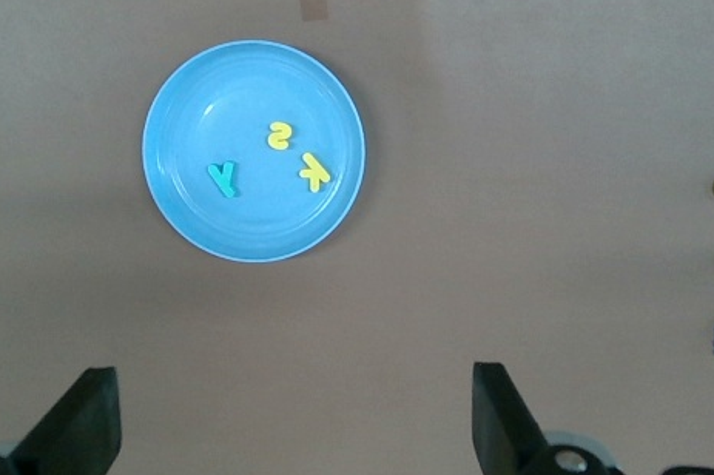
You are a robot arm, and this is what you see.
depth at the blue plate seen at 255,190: 552 millimeters
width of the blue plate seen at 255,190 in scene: 196 millimeters
